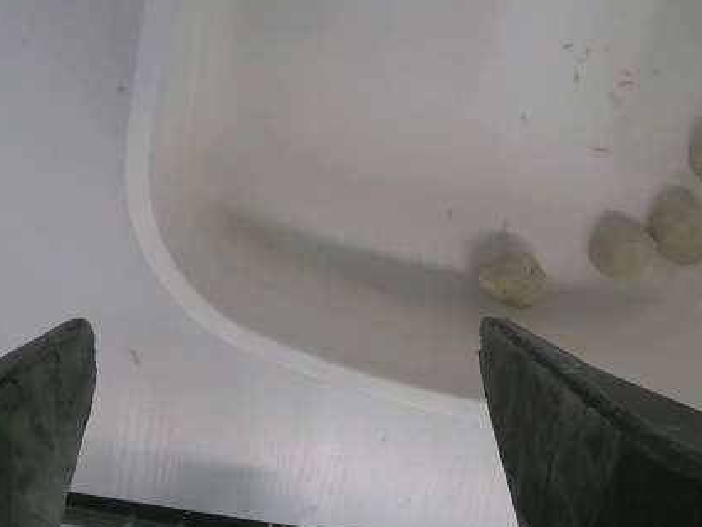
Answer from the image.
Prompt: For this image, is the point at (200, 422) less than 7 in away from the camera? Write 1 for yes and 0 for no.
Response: 0

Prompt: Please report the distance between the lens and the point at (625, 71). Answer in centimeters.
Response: Around 36.1 cm.

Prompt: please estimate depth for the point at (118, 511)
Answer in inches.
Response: Depth: 13.7 in.

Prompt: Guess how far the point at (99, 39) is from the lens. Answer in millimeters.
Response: 314 mm, roughly.

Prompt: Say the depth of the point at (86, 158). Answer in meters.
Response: Its depth is about 0.319 m.

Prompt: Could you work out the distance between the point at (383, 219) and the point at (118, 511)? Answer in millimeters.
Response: My estimate is 214 mm.

